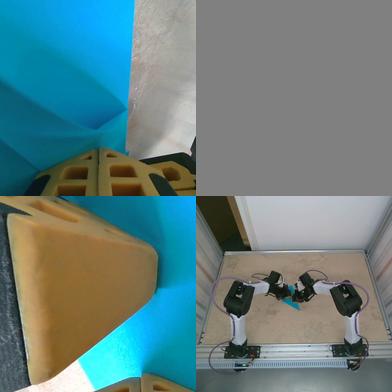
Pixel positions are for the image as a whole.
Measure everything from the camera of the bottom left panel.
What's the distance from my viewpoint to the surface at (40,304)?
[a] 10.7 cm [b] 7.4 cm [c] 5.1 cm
[c] 5.1 cm
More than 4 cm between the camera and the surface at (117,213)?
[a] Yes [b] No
[a] Yes
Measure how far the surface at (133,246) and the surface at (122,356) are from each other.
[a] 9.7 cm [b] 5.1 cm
[b] 5.1 cm
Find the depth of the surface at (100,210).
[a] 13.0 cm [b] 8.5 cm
[b] 8.5 cm
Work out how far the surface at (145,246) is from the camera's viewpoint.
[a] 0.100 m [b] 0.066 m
[b] 0.066 m
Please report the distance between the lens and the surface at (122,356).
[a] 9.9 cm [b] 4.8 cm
[a] 9.9 cm
